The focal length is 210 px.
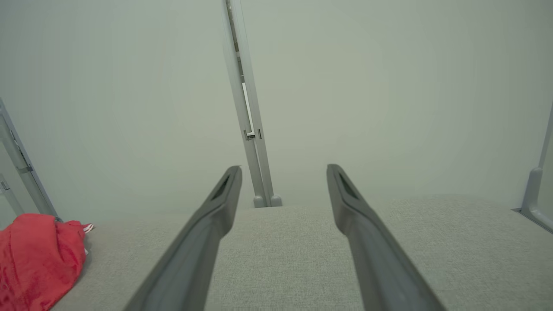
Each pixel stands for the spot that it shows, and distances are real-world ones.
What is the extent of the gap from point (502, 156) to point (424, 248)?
68.5 centimetres

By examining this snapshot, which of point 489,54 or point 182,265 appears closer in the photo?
point 182,265

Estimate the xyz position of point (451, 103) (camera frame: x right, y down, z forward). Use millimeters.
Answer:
(554, -162, 664)

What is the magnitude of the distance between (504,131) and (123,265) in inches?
43.43

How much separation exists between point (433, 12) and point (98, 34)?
1.07m

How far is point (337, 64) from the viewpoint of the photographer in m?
0.66

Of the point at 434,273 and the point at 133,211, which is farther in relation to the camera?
the point at 133,211

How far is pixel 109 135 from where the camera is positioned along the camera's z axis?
2.692 ft

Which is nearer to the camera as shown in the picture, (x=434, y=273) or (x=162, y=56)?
(x=434, y=273)

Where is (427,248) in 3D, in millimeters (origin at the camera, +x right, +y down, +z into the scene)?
(226, 141, 314)

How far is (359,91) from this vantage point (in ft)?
2.22

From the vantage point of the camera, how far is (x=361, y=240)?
0.07 m

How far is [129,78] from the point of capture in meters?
0.75

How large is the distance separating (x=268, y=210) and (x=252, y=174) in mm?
321

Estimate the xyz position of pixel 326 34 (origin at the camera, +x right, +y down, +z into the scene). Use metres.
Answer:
(0.150, -0.362, 0.640)

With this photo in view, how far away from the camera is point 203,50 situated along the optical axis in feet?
2.28

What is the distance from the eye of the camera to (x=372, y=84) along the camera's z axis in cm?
66.8

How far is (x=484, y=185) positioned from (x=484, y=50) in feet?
1.49

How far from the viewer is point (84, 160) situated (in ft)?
2.84

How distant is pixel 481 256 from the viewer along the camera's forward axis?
0.28m

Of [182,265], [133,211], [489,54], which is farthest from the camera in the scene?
[133,211]

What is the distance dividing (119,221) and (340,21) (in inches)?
33.18

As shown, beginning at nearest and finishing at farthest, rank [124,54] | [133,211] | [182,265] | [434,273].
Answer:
[182,265] → [434,273] → [124,54] → [133,211]
